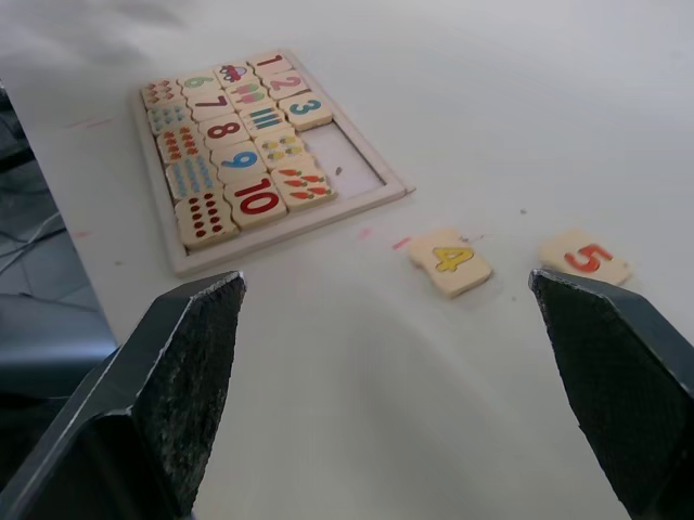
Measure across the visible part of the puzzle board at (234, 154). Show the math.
Actual size ≈ 13.1 cm
Opposite edges: (152, 183), (345, 116)
Size in pixels = √((345 − 152)² + (183 − 116)²) = 204 px
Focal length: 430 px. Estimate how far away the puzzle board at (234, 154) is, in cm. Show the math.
Depth = focal length × actual size / size in pixels = 430 × 13.1 / 204 = 27.6 cm
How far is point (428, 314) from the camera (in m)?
0.19
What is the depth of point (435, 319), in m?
0.19
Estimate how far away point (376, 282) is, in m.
0.20
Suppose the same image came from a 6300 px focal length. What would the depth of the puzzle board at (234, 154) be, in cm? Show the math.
Depth = focal length × actual size / size in pixels = 6300 × 13.1 / 204 = 404.6 cm
